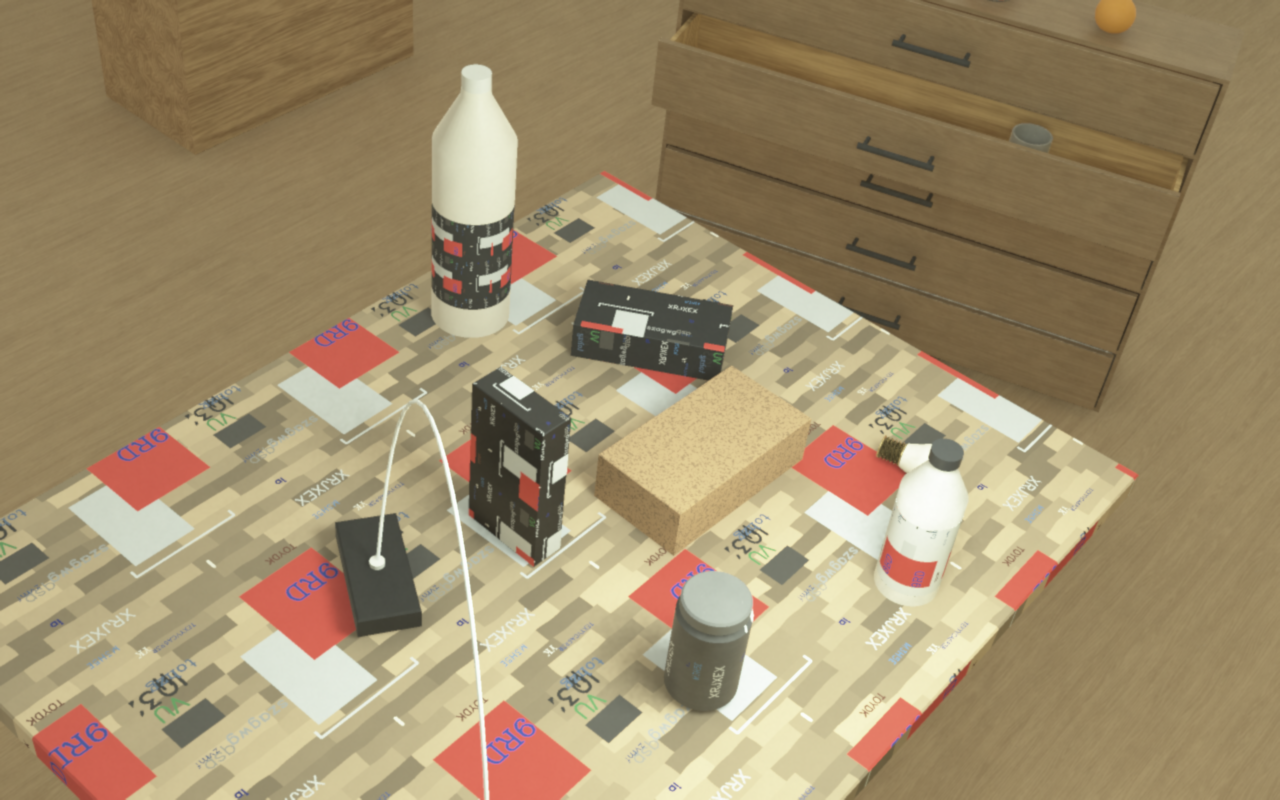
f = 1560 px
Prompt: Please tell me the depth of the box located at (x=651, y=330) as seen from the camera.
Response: Approx. 5.6 feet.

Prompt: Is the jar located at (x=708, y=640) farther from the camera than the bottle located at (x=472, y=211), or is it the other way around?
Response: The bottle.

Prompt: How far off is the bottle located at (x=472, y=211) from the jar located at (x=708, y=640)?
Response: Approx. 1.8 feet.

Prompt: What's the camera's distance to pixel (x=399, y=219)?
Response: Approx. 10.1 feet.

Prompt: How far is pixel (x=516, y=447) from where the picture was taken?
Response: Approx. 4.7 feet.

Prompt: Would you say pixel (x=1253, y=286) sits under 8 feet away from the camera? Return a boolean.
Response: False

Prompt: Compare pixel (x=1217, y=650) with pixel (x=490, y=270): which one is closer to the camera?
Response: Pixel (x=490, y=270).

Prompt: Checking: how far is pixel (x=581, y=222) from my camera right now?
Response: Approx. 6.3 feet.

